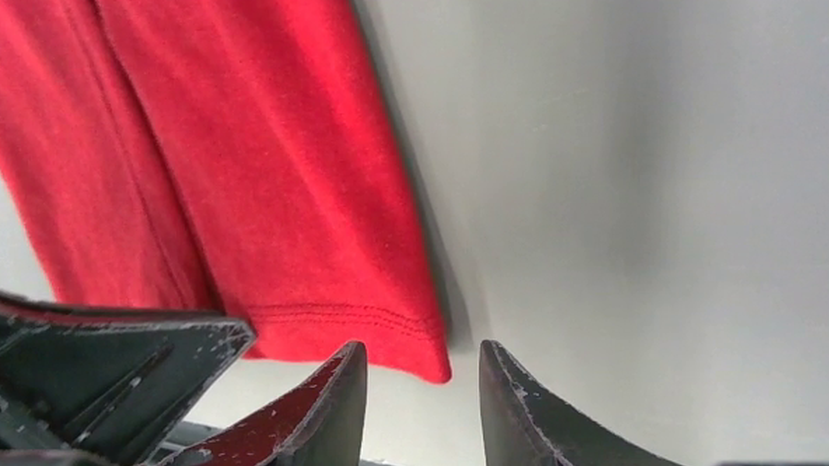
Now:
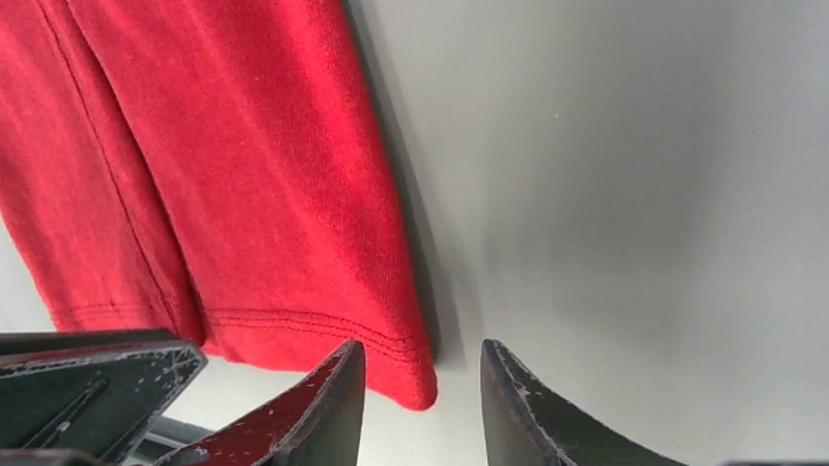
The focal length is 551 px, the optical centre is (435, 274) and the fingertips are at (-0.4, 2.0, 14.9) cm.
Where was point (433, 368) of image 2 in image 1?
[447, 351]
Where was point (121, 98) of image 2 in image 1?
[152, 117]
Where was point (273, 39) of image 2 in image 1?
[299, 62]
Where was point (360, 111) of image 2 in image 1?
[378, 122]
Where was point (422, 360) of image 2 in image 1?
[440, 338]
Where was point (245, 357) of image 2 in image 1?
[266, 353]
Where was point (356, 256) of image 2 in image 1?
[378, 249]
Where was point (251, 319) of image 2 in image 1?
[274, 315]
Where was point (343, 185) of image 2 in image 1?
[363, 186]
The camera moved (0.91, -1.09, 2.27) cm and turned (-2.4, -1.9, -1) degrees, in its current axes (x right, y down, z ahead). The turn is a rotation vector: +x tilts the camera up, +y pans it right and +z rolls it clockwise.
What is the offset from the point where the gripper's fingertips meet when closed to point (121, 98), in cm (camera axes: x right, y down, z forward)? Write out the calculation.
Same point in image 1: (152, 117)
Lens distortion: small
Without the rotation = (152, 117) rotated by (2.4, 1.9, 1) degrees = (174, 90)
Shift in x = 174 - 121 = 53 px
Pixels from centre = 174 - 435 = -261 px
Depth = (focal length * move right - pixels from centre * move ahead) / shift = (551 * 0.91 - (-261) * 2.27) / 53 = (501.41 - (-592.47)) / 53 = 1093.88 / 53 = 20.6 cm
Right of the camera: about -11.9 cm
Down from the camera: about -6.7 cm
Offset = (right, down, depth) - fingertips = (-11.9, -6.7, 20.6) - (-0.4, 2.0, 14.9) = (-11.5, -8.7, 5.7) cm
Between the fingers? no
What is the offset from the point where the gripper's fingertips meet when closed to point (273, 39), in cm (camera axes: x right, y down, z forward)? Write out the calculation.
Same point in image 1: (299, 62)
Lens distortion: small
Without the rotation = (299, 62) rotated by (2.4, 1.9, 1) degrees = (320, 35)
Shift in x = 320 - 273 = 47 px
Pixels from centre = 320 - 435 = -115 px
Depth = (focal length * move right - pixels from centre * move ahead) / shift = (551 * 0.91 - (-115) * 2.27) / 47 = (501.41 - (-261.05)) / 47 = 762.46 / 47 = 16.2 cm
Right of the camera = (x - centre x) * depth / focal length = (273 - 435) * 16.2 / 551 = -4.8 cm
Down from the camera = (y - centre y) * depth / focal length = (39 - 274) * 16.2 / 551 = -6.9 cm
Offset = (right, down, depth) - fingertips = (-4.8, -6.9, 16.2) - (-0.4, 2.0, 14.9) = (-4.4, -8.9, 1.3) cm
Between the fingers? no
